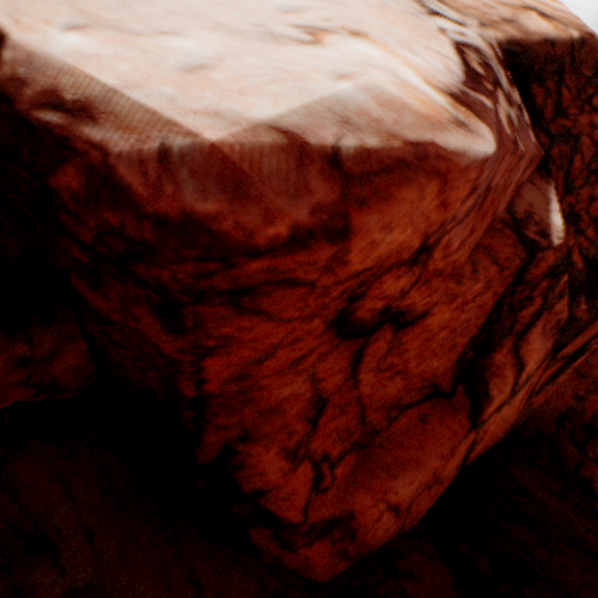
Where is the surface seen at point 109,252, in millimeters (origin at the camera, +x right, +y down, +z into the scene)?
(-1485, -381, 4295)

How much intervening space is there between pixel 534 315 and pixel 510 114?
3087 mm

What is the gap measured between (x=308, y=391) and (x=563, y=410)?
11256 mm

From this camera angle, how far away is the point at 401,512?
25.2 ft

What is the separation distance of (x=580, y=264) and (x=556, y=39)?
3998 mm

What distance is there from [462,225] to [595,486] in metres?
11.8

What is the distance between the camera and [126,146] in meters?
4.04

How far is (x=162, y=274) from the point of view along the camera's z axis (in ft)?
13.3

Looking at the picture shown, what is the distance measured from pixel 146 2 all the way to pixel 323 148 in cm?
328

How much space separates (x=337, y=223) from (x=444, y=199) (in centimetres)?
133

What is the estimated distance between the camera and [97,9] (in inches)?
217

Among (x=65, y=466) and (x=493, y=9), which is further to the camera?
(x=493, y=9)

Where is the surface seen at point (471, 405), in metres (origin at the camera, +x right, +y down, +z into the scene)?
(2.52, 1.52, 7.94)

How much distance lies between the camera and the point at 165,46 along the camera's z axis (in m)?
4.83

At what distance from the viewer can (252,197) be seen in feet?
12.7

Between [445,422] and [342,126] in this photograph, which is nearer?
[342,126]

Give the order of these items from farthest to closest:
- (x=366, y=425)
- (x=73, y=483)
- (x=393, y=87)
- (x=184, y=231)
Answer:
(x=366, y=425) → (x=73, y=483) → (x=393, y=87) → (x=184, y=231)

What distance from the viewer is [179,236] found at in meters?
3.81

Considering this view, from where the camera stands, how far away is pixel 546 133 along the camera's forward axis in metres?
8.86

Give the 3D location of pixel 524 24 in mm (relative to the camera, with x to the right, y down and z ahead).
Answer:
(3973, -4859, 9268)

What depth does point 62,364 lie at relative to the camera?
5511 mm

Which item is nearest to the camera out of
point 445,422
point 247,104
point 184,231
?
point 184,231
